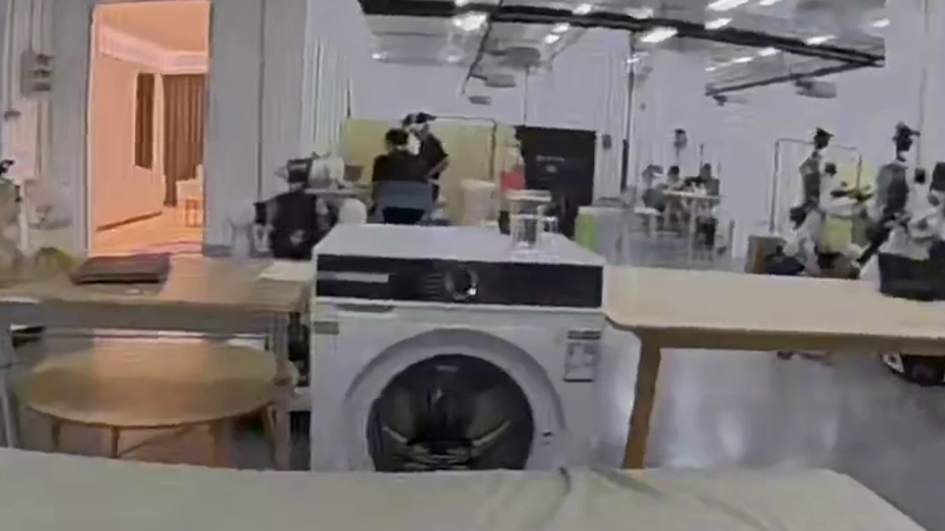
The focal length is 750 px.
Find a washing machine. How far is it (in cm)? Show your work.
Position in the image: (457, 344)
Endpoints: (311, 345), (598, 355)
Apparent span = √((598 - 311)² + (355 - 345)²) = 287 px
Physical span ≈ 57.1 cm
Depth = focal length × physical span / apparent span = 750 × 57.1 / 287 = 149.2 cm
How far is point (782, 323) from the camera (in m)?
1.49
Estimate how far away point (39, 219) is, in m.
1.77
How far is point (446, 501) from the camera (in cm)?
100.8
